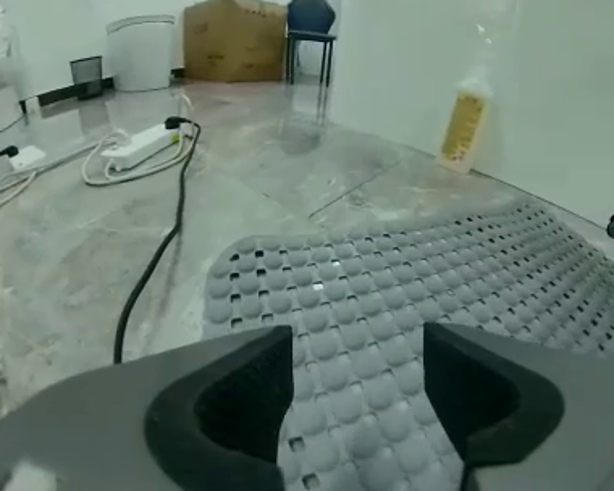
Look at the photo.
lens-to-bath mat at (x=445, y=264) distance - 0.28 m
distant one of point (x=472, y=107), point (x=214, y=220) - Point (x=472, y=107)
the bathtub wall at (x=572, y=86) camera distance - 0.26 m
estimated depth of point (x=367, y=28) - 0.53 m
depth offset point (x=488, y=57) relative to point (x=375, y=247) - 0.06 m
